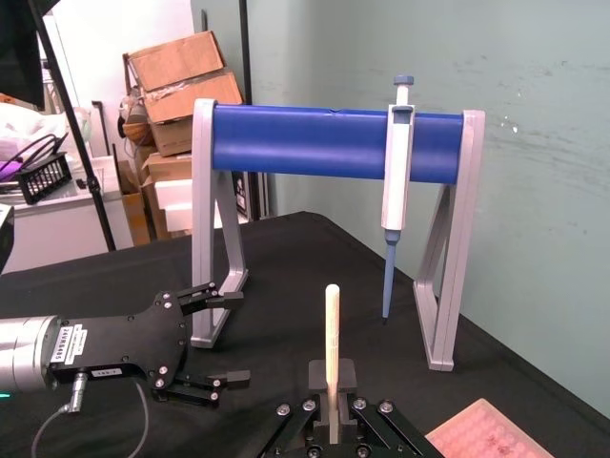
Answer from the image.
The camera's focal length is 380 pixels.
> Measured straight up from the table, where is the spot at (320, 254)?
0.0 centimeters
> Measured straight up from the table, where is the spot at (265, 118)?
26.0 centimeters
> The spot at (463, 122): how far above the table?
26.4 centimeters
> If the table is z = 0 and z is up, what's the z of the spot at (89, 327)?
12.2 centimeters
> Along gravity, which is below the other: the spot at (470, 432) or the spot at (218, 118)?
the spot at (470, 432)
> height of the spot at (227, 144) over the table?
23.3 centimeters
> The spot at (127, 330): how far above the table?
12.0 centimeters
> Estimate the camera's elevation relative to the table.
33.0 centimeters
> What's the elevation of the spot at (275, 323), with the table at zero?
0.0 centimeters
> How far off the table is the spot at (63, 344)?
11.9 centimeters
